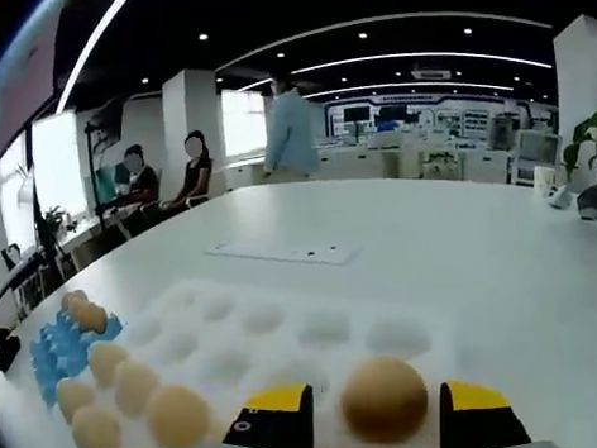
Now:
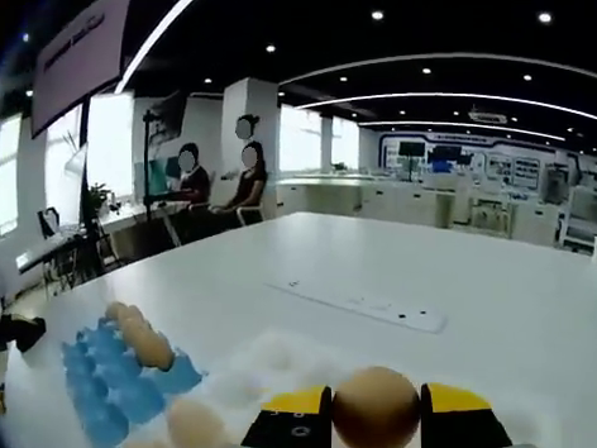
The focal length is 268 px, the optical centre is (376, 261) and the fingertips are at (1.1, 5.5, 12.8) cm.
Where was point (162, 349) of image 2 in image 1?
[98, 316]
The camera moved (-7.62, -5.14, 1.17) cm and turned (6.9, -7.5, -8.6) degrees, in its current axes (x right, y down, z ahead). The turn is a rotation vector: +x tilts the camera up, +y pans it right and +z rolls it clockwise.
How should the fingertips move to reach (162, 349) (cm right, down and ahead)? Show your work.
In image 1: (98, 316)
Lens distortion: too large to triangulate
Estimated depth ≈ 19.2 cm
Right of the camera ≈ -21.3 cm
Down from the camera ≈ 8.9 cm
From the fingertips = (right, down, depth) - fingertips = (-21.3, 8.9, 19.2) - (1.1, 5.5, 12.8) = (-22.4, 3.4, 6.4) cm
Between the fingers? no
